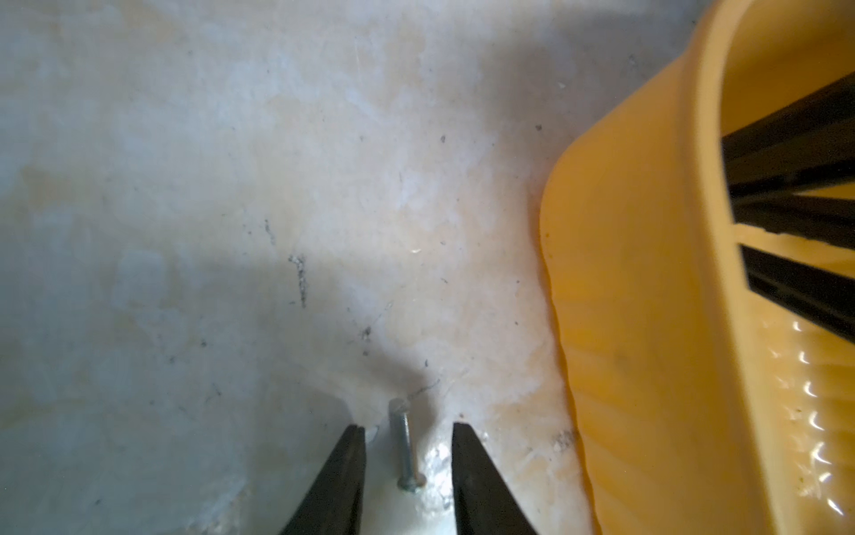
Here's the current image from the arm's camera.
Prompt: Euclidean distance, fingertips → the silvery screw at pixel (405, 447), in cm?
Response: ~0.9 centimeters

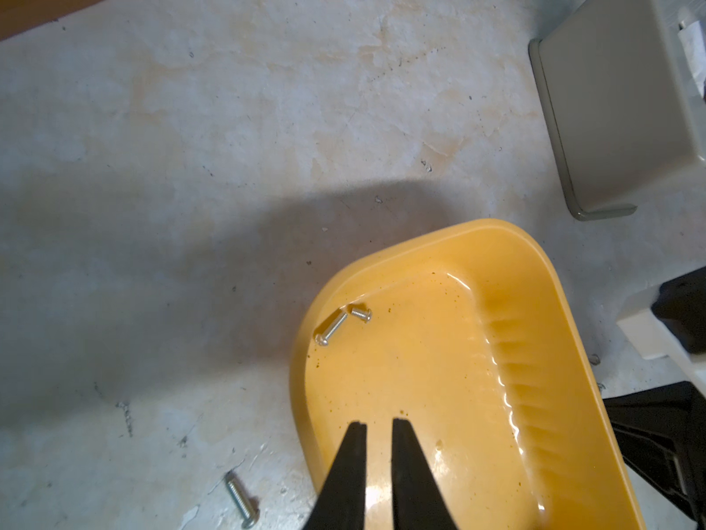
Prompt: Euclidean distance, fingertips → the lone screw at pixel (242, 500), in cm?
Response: ~11.0 centimeters

